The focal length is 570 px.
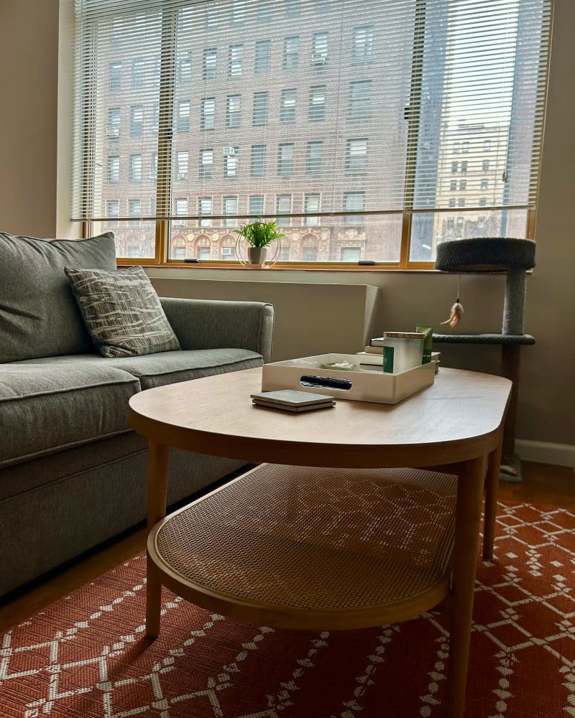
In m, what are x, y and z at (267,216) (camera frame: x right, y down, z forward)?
(-0.12, -0.83, 3.32)

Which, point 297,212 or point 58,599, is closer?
point 58,599

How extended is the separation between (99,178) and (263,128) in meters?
1.23

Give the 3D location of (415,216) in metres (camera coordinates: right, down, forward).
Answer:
(0.69, -0.77, 3.07)

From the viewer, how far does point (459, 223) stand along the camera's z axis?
9.72 feet

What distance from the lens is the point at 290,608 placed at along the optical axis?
31.7 inches

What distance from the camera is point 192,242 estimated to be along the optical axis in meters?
3.64

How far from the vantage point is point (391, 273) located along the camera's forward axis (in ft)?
9.84

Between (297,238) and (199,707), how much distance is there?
2726 millimetres

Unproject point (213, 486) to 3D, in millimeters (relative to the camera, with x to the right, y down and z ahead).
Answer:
(-270, 467, 2088)

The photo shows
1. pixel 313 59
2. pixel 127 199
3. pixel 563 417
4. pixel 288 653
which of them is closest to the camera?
pixel 288 653

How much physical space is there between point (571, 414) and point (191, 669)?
2260 millimetres

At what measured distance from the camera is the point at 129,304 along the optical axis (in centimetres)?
218

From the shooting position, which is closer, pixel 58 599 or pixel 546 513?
pixel 58 599

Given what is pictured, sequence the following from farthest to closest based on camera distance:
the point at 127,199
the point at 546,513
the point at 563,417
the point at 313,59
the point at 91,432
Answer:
the point at 127,199 > the point at 313,59 > the point at 563,417 > the point at 546,513 > the point at 91,432

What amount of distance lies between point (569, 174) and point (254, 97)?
1.81 metres

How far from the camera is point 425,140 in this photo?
2988 millimetres

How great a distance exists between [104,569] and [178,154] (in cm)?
285

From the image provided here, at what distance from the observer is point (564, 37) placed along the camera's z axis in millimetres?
2588

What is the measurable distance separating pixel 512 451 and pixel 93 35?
12.1 ft

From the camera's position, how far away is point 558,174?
103 inches

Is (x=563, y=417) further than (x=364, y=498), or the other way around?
(x=563, y=417)

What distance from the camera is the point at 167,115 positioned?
3.63 meters
